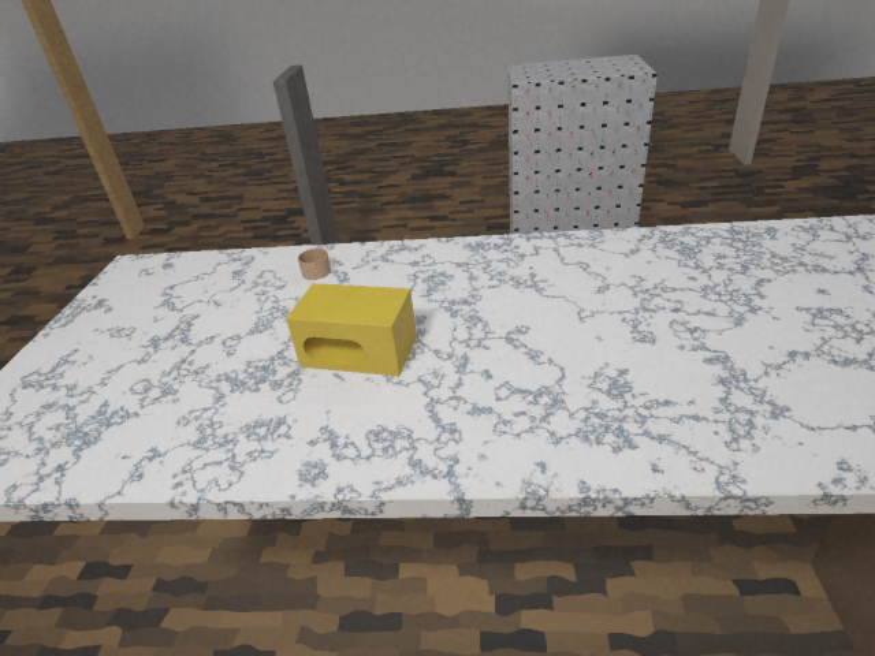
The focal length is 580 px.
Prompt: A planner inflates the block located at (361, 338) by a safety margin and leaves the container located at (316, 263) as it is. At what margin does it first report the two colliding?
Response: about 5.2 inches

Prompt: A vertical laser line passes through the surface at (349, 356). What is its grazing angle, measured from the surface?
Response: about 89°

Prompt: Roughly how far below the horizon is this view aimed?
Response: about 36°

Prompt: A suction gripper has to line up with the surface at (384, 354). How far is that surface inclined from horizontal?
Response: about 90°

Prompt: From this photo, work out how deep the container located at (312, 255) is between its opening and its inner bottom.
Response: about 0.9 inches

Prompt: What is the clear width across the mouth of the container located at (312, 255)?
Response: about 1.7 inches

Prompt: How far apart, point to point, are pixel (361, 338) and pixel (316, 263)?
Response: about 9.6 inches

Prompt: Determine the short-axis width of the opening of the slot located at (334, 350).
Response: about 1.4 inches

